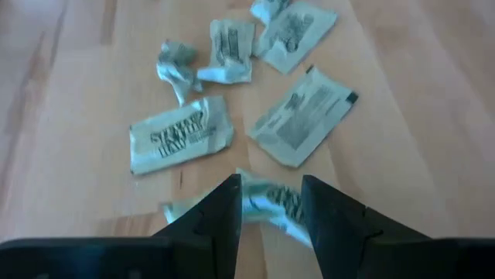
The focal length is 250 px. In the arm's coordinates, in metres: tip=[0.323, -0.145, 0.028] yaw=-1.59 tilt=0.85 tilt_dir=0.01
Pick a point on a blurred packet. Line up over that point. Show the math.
Blurred packet: pixel (271, 203)
Going straight down, the gripper lands at: (271, 196)
Offset right in the image ~ -0.001 m
Offset up in the image ~ -0.004 m
Image right, in the arm's axes = (cos(yaw), sin(yaw)) = (cos(-1.59), sin(-1.59)) = (-0.019, -1.000)
Image up, in the arm's axes = (-sin(yaw), cos(yaw)) = (1.000, -0.019)
Move = offset right * image right + offset up * image up = -0.001 * (-0.019, -1.000) + (-0.004) * (1.000, -0.019) = (-0.004, 0.001) m
Target = tip + move = (0.323, -0.145) + (-0.004, 0.001) = (0.319, -0.144) m
Distance to move = sqrt((-0.004)**2 + 0.001**2) = 0.004 m
Lined up already (within 0.02 m)? 0.004 < 0.02, so yes
